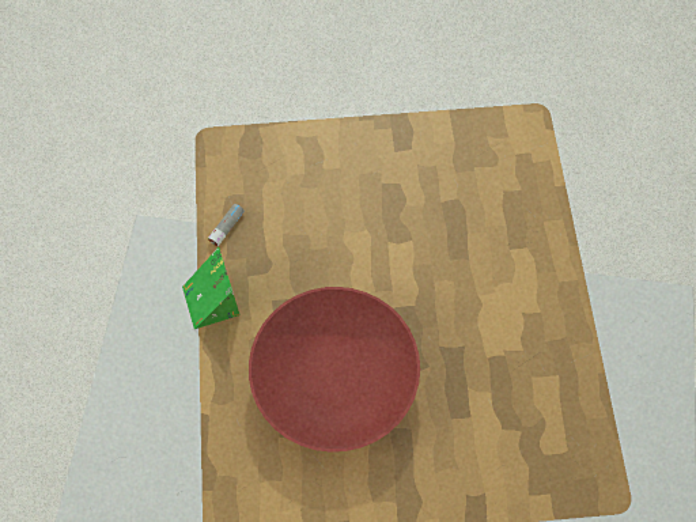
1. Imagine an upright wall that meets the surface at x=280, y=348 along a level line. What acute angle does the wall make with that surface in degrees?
51
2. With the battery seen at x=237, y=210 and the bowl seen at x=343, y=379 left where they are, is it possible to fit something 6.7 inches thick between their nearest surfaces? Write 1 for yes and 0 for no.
0
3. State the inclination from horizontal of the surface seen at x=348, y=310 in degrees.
47
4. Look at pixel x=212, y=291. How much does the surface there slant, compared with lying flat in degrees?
54
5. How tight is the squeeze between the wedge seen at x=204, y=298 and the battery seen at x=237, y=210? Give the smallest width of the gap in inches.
1.2
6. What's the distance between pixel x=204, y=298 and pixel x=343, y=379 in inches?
6.5
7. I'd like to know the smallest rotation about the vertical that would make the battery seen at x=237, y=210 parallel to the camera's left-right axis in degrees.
58
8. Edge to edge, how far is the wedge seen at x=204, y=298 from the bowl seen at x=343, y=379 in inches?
1.5
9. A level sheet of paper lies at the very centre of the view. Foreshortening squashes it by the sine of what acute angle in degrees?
66
